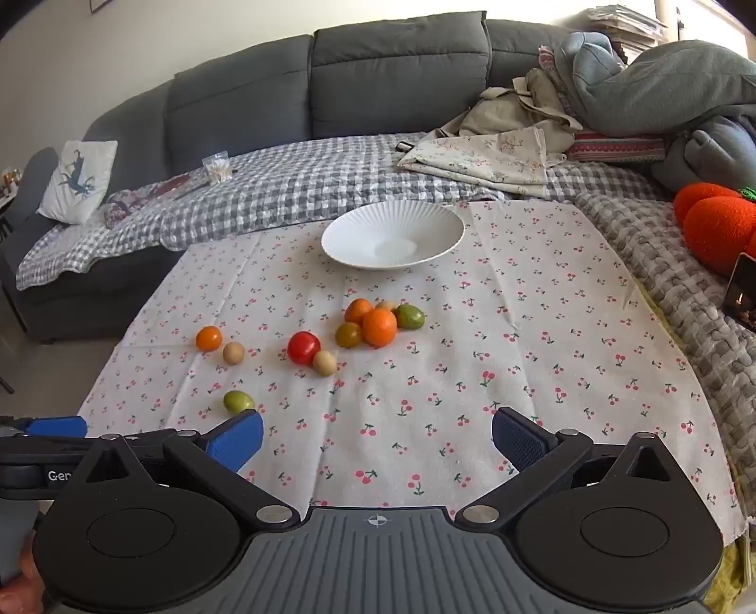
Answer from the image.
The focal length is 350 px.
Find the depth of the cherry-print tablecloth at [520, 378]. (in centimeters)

33.1

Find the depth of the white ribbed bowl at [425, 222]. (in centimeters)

55.0

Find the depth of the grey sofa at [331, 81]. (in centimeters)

93.2

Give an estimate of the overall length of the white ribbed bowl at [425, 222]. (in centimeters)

21.3

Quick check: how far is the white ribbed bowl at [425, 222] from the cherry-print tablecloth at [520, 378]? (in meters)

0.317

